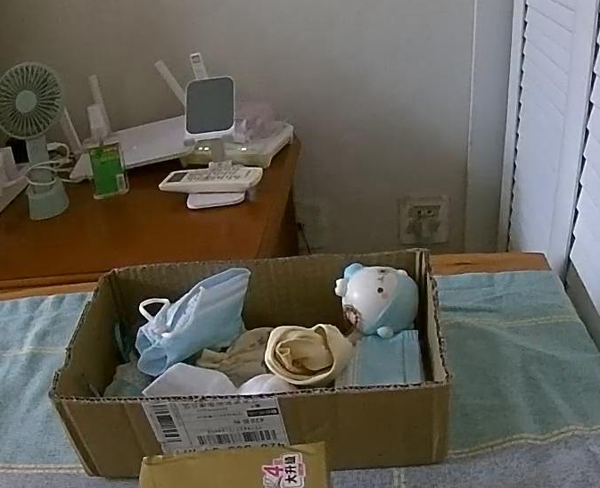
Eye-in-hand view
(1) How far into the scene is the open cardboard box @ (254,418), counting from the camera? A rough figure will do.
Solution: 35 cm
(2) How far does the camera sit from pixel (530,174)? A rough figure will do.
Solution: 88 cm
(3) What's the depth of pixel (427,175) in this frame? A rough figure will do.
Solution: 109 cm
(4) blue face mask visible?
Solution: Yes
